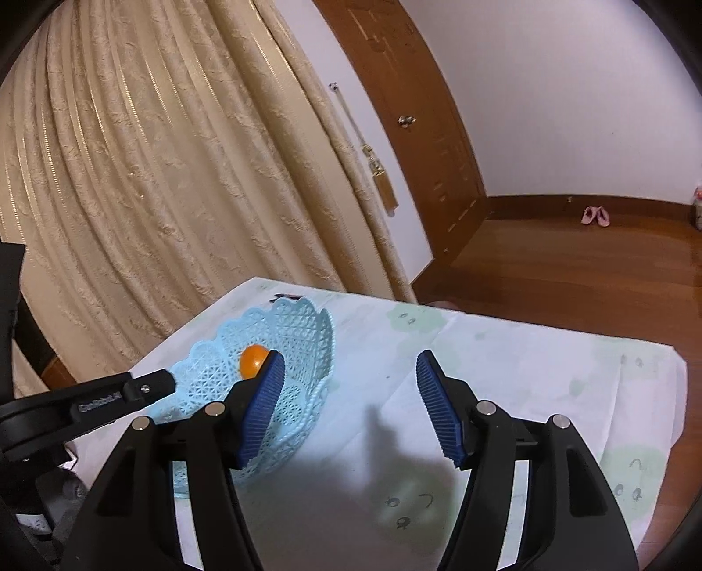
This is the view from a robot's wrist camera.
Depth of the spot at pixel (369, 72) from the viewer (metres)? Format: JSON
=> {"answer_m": 1.14}
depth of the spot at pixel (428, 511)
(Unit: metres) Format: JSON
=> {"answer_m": 0.10}
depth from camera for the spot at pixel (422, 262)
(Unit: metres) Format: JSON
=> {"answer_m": 1.50}
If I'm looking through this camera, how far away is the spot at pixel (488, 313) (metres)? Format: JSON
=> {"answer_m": 1.26}
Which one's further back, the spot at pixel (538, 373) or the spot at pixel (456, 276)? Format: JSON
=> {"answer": "spot at pixel (456, 276)"}
